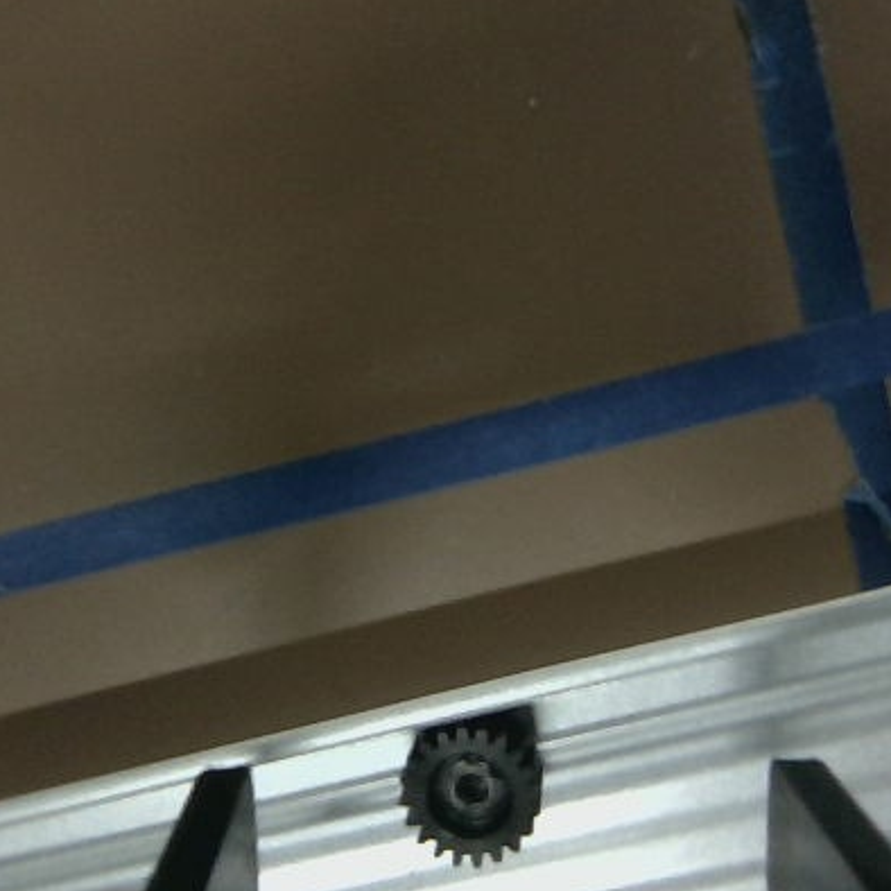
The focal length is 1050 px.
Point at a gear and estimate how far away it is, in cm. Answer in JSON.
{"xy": [473, 772], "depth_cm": 15.8}
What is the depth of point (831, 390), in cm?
15.7
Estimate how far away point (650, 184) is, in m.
0.154
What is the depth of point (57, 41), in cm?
15.8
